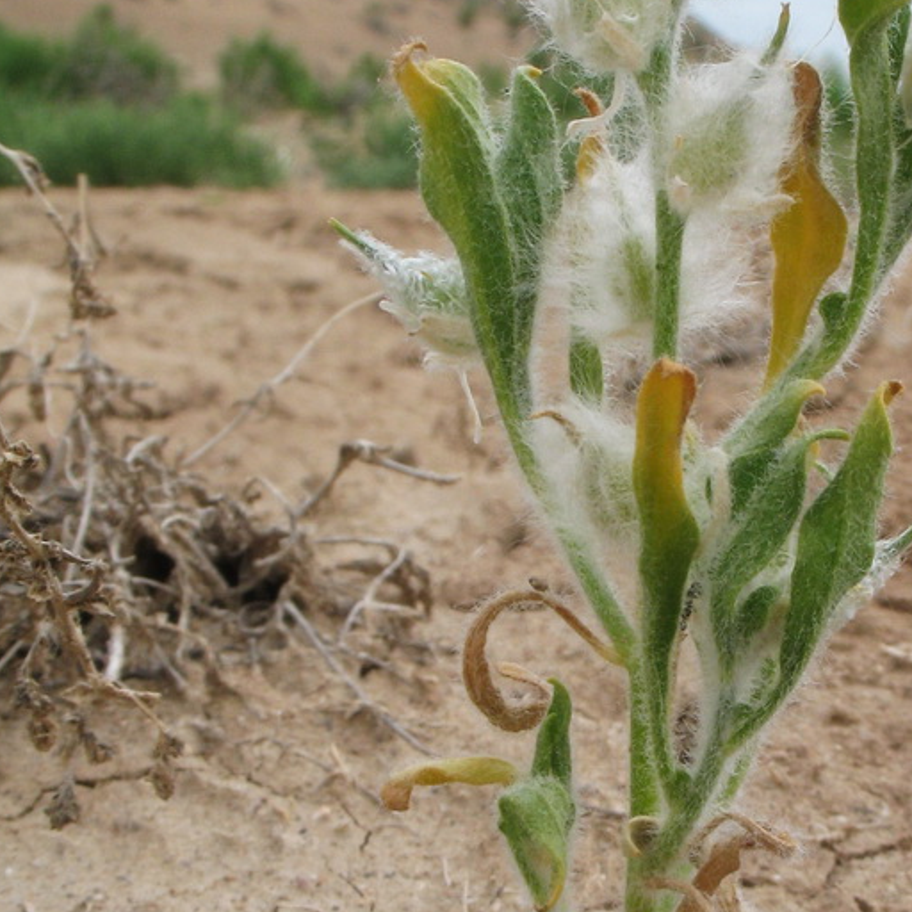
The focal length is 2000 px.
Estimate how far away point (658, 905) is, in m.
0.20
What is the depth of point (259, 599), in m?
0.34
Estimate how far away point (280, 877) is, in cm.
27.5
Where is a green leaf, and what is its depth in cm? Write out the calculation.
Position in the image: (469, 209)
Edges: (417, 47), (521, 414)
Apparent size = sqrt((521 - 417)^2 + (414 - 47)^2) = 381 px
Actual size ≈ 3.7 cm
Distance from the camera = focal length * actual size / apparent size = 2000 * 3.7 / 381 = 19.4 cm
